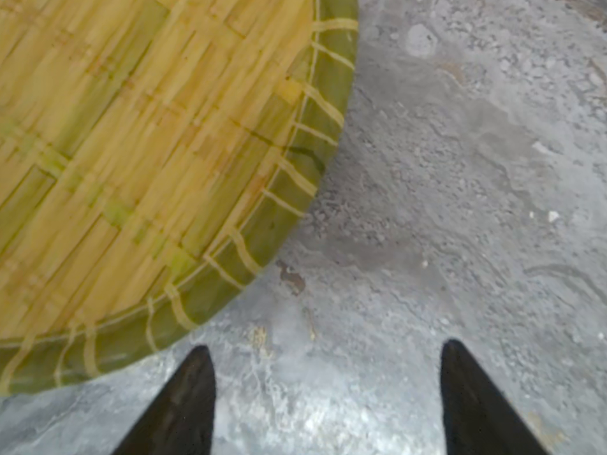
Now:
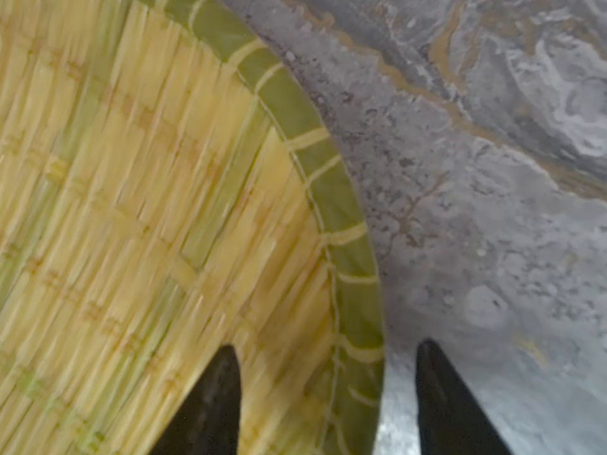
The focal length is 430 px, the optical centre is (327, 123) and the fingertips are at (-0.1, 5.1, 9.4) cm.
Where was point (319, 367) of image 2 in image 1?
[299, 54]
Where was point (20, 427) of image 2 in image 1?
out of view
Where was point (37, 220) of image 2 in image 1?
out of view
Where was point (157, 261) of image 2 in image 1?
out of view
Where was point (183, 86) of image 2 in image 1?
out of view
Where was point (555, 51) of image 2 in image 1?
out of view
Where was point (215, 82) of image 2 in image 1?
out of view
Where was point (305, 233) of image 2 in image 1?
out of view
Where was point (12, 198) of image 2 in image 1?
out of view
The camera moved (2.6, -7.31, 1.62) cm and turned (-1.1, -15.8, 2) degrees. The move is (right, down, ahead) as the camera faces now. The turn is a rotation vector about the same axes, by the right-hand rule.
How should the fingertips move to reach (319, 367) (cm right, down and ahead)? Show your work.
Match in image 1: (299, 54)
Lens distortion: small
Without the rotation = (299, 54) rotated by (1.1, 15.8, -2) degrees = (416, 43)
Disparity in y = 43 - 367 = -324 px
Pixels from centre = 43 - 123 = -80 px
Depth = (focal length * move down - pixels from centre * move ahead) / disparity = (430 * (-7.31) - (-80) * 1.62) / (-324) = (-3143.3 - (-129.6)) / (-324) = -3013.7 / (-324) = 9.3 cm
Right of the camera: about -0.2 cm
Down from the camera: about 4.9 cm
Offset = (right, down, depth) - fingertips = (-0.2, 4.9, 9.3) - (-0.1, 5.1, 9.4) = (-0.1, -0.2, -0.1) cm
Between the fingers? yes
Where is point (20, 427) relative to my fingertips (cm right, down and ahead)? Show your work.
Match in image 1: out of view, so can't triangulate
Depth: about 12.2 cm
Right of the camera: about -8.7 cm
Down from the camera: about 8.1 cm
Offset = (right, down, depth) - fingertips = (-8.7, 8.1, 12.2) - (-0.1, 5.1, 9.4) = (-8.6, 3.0, 2.8) cm
Between the fingers? no
